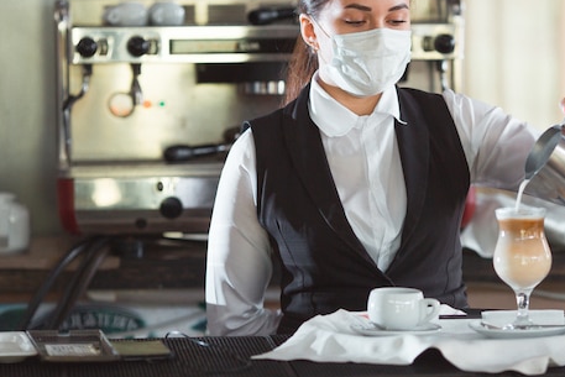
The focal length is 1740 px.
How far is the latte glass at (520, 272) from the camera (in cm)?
223.5
